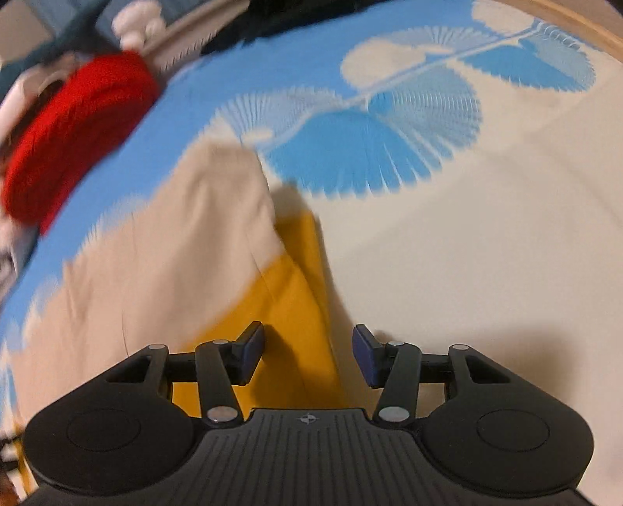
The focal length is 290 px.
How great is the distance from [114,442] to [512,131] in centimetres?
33.1

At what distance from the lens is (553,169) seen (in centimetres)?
17.8

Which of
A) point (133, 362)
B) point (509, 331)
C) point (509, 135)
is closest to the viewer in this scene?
point (133, 362)

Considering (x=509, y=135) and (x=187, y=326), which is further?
(x=509, y=135)

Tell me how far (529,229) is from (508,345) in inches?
3.50

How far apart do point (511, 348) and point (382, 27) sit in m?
0.560

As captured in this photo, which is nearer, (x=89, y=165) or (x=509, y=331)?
(x=509, y=331)

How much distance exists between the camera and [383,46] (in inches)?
14.21

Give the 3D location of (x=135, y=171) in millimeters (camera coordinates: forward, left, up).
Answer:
(481, 349, 186)

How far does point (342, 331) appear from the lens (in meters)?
0.196

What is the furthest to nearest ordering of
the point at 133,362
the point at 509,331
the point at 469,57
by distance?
1. the point at 469,57
2. the point at 509,331
3. the point at 133,362

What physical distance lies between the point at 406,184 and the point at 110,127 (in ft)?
2.442

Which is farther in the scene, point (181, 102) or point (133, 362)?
point (181, 102)

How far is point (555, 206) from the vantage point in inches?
6.56

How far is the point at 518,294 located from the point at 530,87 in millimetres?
270

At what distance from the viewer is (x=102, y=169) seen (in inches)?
23.58

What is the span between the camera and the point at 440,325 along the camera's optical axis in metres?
0.171

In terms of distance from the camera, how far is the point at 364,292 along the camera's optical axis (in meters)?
0.202

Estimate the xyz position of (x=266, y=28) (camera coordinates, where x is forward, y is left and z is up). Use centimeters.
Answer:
(56.8, 11.8, 61.5)

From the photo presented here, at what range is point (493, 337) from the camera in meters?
0.153

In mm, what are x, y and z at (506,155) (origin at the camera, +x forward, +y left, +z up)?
(203, -173, 98)

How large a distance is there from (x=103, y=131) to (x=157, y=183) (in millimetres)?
396

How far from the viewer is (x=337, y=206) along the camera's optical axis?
246 millimetres
